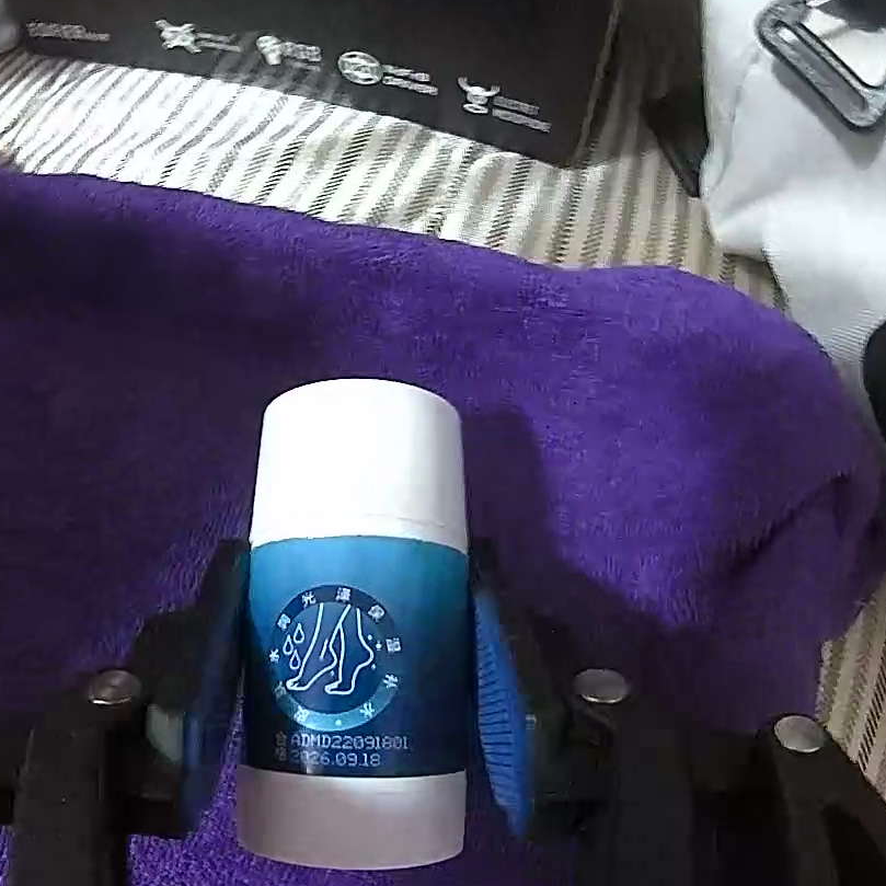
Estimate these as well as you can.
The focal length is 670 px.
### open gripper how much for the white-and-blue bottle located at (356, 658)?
3.3 cm

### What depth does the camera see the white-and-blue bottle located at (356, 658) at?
8.6 cm

